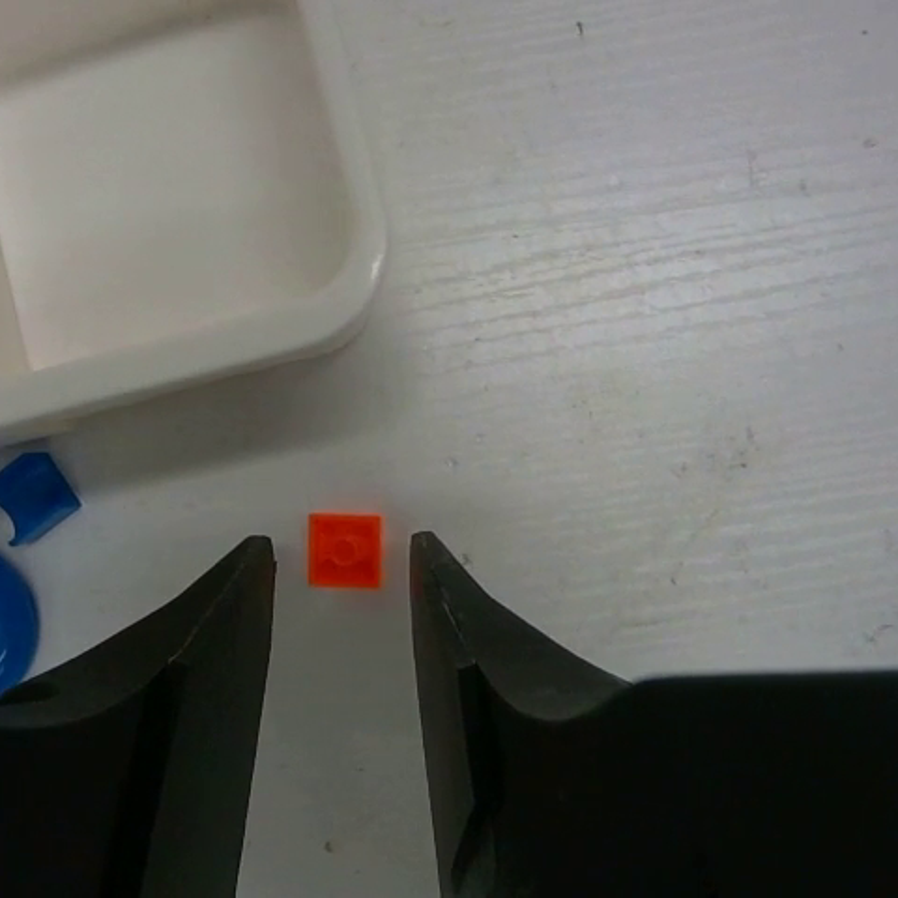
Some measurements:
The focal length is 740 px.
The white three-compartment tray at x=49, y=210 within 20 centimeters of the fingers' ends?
yes
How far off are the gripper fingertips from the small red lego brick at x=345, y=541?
about 1.4 centimeters
